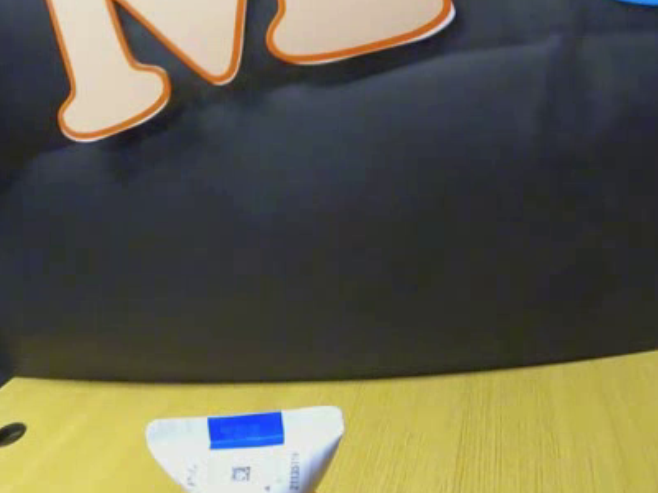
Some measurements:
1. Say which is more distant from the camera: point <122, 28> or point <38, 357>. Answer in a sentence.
Ranking point <122, 28> and point <38, 357> by depth, the farther comes out as point <38, 357>.
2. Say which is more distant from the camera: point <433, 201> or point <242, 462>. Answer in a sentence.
Ranking point <433, 201> and point <242, 462> by depth, the farther comes out as point <433, 201>.
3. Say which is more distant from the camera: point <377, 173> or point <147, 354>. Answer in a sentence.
Ranking point <377, 173> and point <147, 354> by depth, the farther comes out as point <147, 354>.
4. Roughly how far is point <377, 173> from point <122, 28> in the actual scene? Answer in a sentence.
distance from point <377, 173> to point <122, 28> is roughly 0.274 m
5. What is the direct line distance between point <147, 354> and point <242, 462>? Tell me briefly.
Straight-line distance, point <147, 354> to point <242, 462>: 0.472 m.
